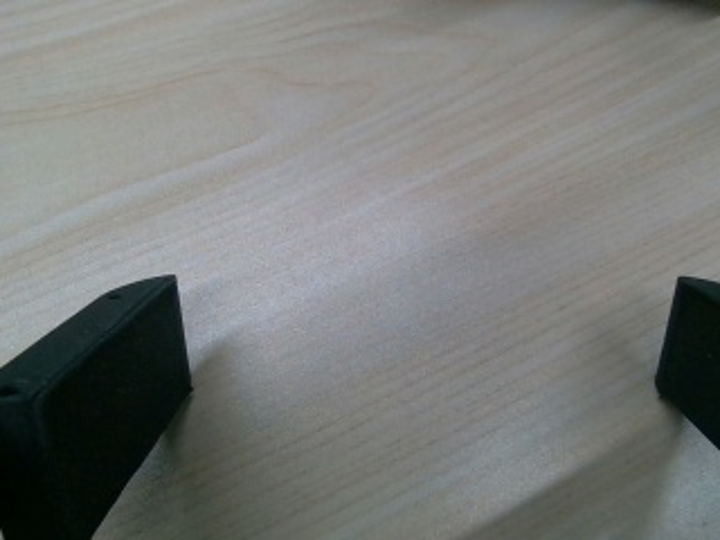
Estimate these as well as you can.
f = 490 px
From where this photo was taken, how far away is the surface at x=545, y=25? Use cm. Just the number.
19.9

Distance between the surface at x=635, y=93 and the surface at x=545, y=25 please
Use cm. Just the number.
5.0

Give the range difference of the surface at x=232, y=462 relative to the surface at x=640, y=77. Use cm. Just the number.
-5.6

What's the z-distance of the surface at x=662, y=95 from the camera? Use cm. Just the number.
17.5

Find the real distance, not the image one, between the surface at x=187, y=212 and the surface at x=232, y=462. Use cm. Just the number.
7.7

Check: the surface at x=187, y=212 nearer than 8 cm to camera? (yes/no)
No.

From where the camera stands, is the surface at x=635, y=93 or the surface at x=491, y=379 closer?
surface at x=491, y=379

